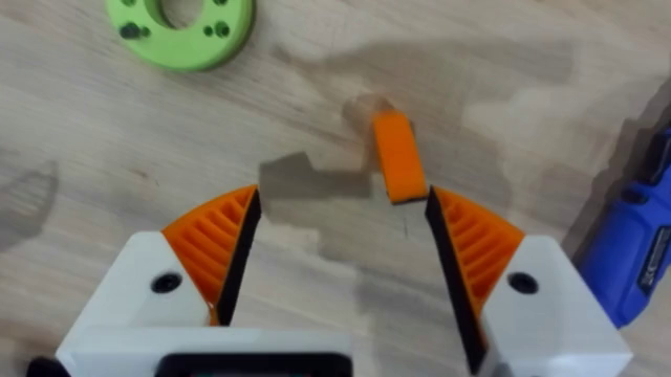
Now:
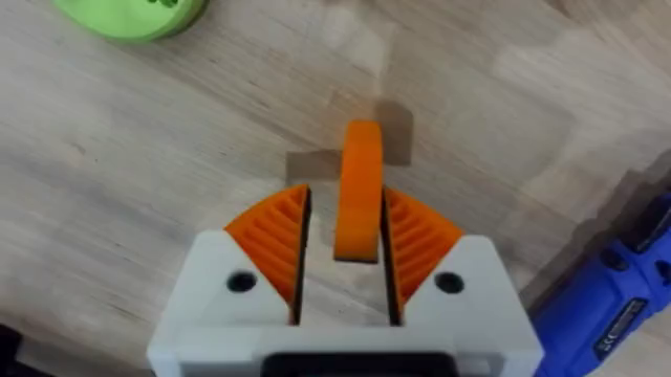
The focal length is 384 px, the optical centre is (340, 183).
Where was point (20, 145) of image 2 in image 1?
[90, 180]
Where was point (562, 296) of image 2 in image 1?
[596, 246]
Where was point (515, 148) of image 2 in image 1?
[521, 115]
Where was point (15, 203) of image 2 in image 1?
[83, 237]
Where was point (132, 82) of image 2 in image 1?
[188, 108]
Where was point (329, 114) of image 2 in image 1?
[357, 110]
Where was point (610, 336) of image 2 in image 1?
[650, 269]
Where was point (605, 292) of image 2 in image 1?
[635, 228]
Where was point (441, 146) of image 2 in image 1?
[458, 123]
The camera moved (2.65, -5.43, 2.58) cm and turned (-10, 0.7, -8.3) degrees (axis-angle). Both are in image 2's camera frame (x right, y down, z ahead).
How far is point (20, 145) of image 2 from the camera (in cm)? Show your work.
Match in image 1: (90, 180)
Lens distortion: small
Corrected for the turn = (90, 180) rotated by (10, -0.7, 8.3) degrees = (85, 74)
Disparity in y = 74 - 145 = -71 px
Pixels from centre = 74 - 183 = -109 px
Depth = (focal length · move down - pixels from centre · move ahead) / disparity = (384 · (-5.43) - (-109) · 2.58) / (-71) = (-2085.12 - (-281.22)) / (-71) = -1803.9 / (-71) = 25.4 cm
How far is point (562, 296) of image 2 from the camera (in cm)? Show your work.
Match in image 1: (596, 246)
Lens distortion: small
Corrected for the turn = (596, 246) rotated by (10, -0.7, 8.3) degrees = (577, 213)
Disparity in y = 213 - 296 = -83 px
Pixels from centre = 213 - 183 = 30 px
Depth = (focal length · move down - pixels from centre · move ahead) / disparity = (384 · (-5.43) - 30 · 2.58) / (-83) = (-2085.12 - 77.4) / (-83) = -2162.52 / (-83) = 26.1 cm
